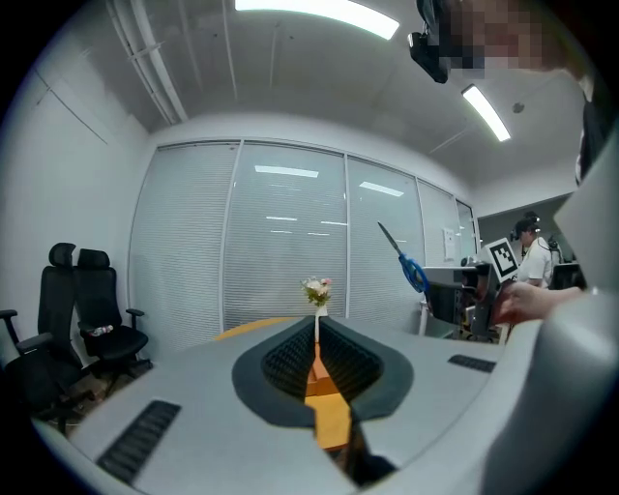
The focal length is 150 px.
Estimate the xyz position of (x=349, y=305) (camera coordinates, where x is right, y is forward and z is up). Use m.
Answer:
(0.359, 1.288, -0.548)

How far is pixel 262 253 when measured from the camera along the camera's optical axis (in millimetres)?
1188

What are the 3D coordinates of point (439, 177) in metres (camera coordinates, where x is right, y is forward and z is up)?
(2.157, 1.846, 1.168)

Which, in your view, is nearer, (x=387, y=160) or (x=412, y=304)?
(x=412, y=304)

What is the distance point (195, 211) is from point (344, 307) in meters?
1.616

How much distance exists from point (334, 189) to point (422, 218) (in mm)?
1250

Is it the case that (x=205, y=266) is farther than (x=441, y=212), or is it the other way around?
(x=441, y=212)

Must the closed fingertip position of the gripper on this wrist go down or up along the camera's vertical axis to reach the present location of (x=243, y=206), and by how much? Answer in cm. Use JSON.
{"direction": "up", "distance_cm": 40.6}

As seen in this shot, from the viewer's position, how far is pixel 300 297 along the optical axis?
1.213 m

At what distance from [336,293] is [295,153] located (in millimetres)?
1434

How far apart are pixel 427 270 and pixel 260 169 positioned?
1.456 m

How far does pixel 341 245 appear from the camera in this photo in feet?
4.382

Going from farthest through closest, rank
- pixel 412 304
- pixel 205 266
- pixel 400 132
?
1. pixel 400 132
2. pixel 412 304
3. pixel 205 266

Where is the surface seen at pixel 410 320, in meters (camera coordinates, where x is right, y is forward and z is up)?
(1.181, 1.432, -0.881)

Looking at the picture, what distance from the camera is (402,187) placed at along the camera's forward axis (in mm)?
1589

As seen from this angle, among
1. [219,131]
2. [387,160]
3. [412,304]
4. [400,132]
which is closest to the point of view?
[219,131]

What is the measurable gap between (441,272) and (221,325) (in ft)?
4.672

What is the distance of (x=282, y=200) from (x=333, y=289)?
921mm

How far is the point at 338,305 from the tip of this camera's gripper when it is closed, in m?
1.284

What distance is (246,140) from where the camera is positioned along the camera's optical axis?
1.217 meters

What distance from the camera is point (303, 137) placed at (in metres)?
1.366

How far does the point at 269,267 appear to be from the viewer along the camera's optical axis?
46.78 inches

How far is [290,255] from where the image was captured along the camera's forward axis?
123.3 centimetres

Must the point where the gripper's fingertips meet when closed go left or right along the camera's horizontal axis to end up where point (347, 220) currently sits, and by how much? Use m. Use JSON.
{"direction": "right", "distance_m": 0.341}

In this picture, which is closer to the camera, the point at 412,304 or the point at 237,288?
the point at 237,288

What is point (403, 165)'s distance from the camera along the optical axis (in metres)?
1.651

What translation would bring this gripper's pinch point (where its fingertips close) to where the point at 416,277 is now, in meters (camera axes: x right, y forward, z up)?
(0.182, 0.118, -0.003)
